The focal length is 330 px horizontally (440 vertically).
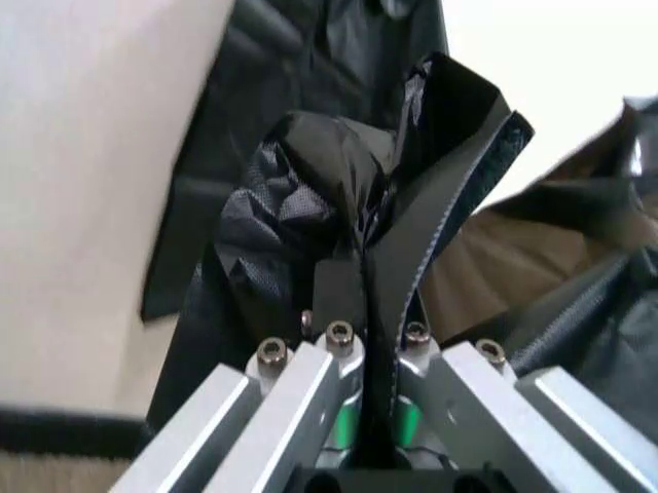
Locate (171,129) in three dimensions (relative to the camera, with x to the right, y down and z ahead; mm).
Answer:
(-147, -85, 312)

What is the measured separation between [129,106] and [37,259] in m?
0.139

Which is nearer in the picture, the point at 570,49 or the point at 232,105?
the point at 232,105

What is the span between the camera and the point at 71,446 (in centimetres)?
39.3

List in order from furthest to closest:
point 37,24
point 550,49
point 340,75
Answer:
point 550,49 → point 340,75 → point 37,24

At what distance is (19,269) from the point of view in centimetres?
30.3

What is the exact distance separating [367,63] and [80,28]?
0.253 m

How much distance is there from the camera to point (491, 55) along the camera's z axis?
1.395 feet

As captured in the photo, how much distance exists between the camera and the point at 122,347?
0.372 meters

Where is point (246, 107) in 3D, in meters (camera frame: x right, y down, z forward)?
(-0.070, -0.094, 0.290)

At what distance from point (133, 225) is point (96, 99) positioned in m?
0.092

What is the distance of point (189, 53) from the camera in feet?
0.971

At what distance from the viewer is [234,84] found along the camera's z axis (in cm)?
28.0

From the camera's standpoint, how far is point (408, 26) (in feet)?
1.153

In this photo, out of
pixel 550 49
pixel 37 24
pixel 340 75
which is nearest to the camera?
pixel 37 24

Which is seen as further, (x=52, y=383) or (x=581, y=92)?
(x=581, y=92)

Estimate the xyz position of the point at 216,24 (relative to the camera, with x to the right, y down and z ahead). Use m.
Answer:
(-0.099, -0.152, 0.296)

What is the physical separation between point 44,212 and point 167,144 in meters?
0.114

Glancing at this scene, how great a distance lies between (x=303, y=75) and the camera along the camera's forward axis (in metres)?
0.319

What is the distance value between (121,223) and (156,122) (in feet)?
0.275

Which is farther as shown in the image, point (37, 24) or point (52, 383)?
point (52, 383)

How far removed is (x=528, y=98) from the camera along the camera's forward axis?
478mm

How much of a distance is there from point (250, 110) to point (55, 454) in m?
0.384
